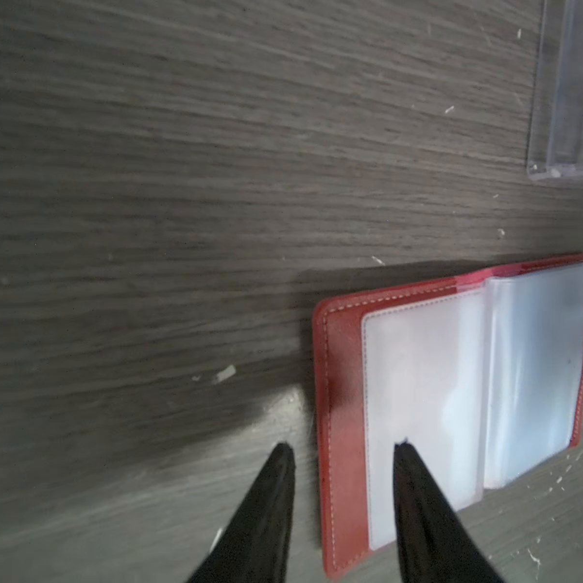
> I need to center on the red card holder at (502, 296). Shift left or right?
right
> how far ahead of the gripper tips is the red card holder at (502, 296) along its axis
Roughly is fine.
6cm more.
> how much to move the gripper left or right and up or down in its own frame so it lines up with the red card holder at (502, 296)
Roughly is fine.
It's 7cm to the right and 2cm up in the gripper's frame.
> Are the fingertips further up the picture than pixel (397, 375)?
No.
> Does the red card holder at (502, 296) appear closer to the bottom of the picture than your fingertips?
No.
